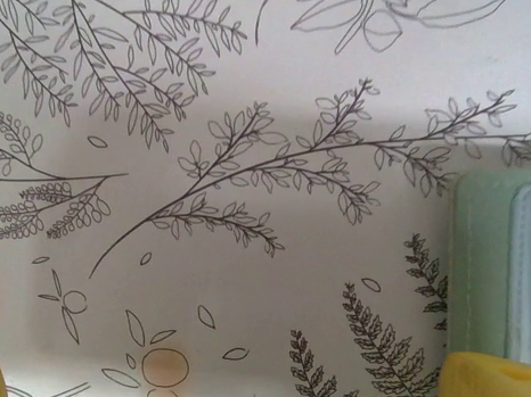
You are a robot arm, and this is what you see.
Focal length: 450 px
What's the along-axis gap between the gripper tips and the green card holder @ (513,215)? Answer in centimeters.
about 2 cm
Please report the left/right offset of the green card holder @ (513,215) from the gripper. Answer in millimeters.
68 mm to the right
